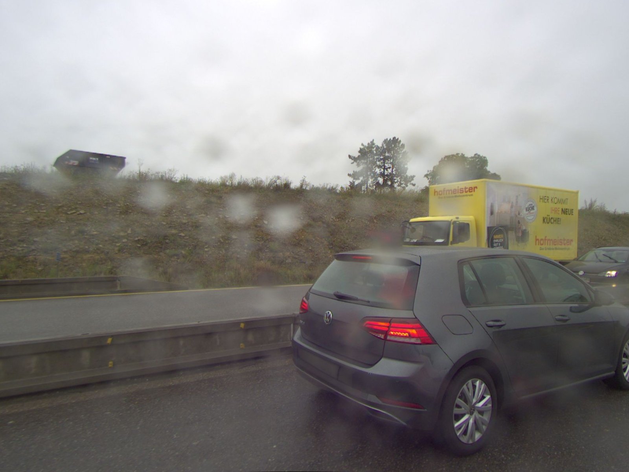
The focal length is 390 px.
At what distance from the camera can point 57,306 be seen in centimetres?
997

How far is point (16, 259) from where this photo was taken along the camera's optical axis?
48.6ft

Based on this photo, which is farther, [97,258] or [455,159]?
[455,159]

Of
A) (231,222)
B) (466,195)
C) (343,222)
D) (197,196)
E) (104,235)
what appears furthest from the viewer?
(343,222)

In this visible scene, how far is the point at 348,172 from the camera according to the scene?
2368 inches

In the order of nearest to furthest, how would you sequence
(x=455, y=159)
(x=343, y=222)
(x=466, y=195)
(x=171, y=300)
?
(x=171, y=300)
(x=466, y=195)
(x=343, y=222)
(x=455, y=159)

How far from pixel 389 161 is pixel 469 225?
44.4 meters

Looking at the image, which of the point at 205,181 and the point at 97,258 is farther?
the point at 205,181

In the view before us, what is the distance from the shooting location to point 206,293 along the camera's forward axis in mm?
10207

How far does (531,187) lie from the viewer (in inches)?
614

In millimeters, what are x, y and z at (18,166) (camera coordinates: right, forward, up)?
(-16492, 20896, 3699)

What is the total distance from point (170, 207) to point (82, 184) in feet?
16.6

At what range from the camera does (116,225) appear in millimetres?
18937

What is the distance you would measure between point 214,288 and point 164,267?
5045 mm

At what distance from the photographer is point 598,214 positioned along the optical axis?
5219 cm

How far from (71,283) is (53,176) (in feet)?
48.9

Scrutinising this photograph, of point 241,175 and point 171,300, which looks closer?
point 171,300

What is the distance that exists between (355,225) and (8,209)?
1981cm

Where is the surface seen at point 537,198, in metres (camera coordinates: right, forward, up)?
(8.85, 15.76, 1.44)

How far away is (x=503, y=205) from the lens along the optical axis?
1456 cm

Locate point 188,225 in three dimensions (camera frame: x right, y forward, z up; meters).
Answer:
(-6.92, 20.92, 0.54)

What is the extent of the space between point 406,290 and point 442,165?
254ft

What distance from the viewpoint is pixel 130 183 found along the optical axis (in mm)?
23553
